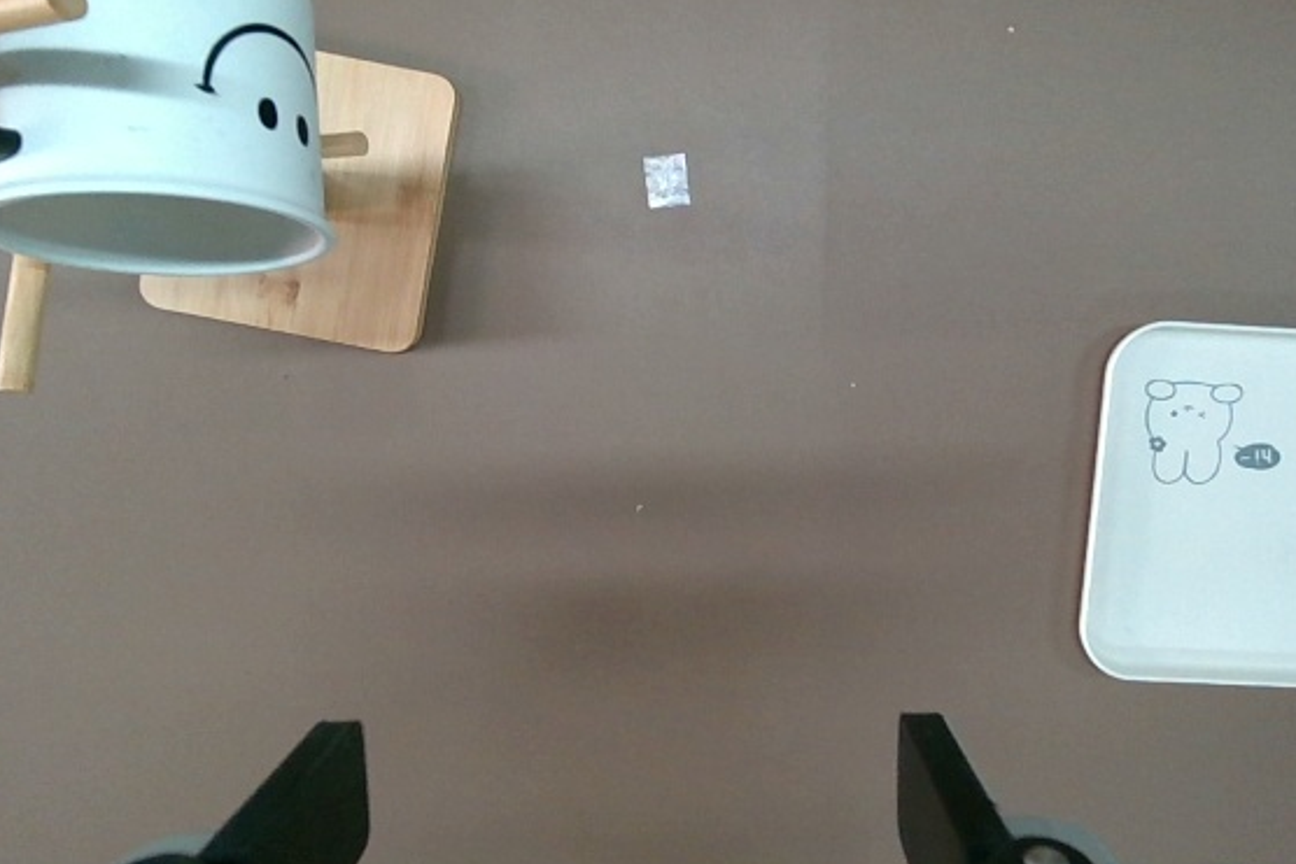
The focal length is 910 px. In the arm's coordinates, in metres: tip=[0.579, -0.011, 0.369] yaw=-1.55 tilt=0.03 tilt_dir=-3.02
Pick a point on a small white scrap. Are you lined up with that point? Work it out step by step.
Small white scrap: pixel (670, 180)
Going straight down, the gripper lands at: (676, 428)
Offset right in the picture ~ -0.001 m
Offset up in the picture ~ 0.144 m
Picture right, in the arm's axes = (cos(yaw), sin(yaw)) = (cos(-1.55), sin(-1.55)) = (0.021, -1.000)
Picture up, in the arm's axes = (-sin(yaw), cos(yaw)) = (1.000, 0.021)
Move = offset right * picture right + offset up * picture up = -0.001 * (0.021, -1.000) + 0.144 * (1.000, 0.021) = (0.144, 0.004) m
Target = tip + move = (0.579, -0.011) + (0.144, 0.004) = (0.723, -0.007) m
Distance to move = sqrt(0.144**2 + 0.004**2) = 0.144 m
Lined up (within 0.02 m)? 0.144 >= 0.02, so no
